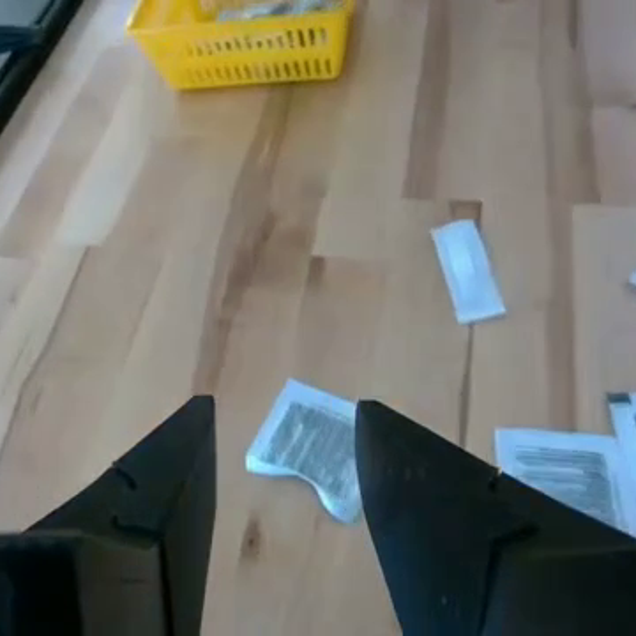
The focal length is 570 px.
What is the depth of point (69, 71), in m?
0.479
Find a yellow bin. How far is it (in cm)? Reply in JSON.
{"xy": [207, 53], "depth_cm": 38.6}
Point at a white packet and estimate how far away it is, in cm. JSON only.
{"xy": [301, 447], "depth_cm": 26.3}
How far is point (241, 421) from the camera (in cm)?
27.9
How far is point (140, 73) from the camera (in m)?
0.453
